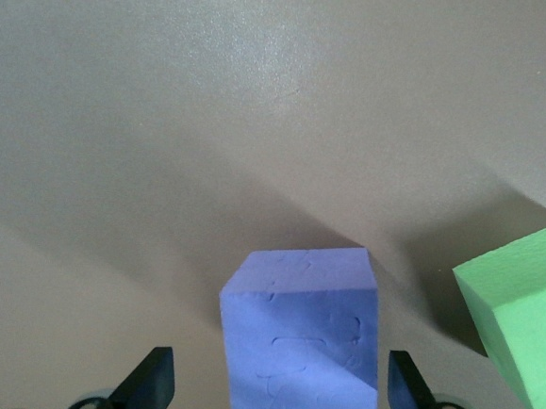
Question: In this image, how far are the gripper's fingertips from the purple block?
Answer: About 3.1 centimetres

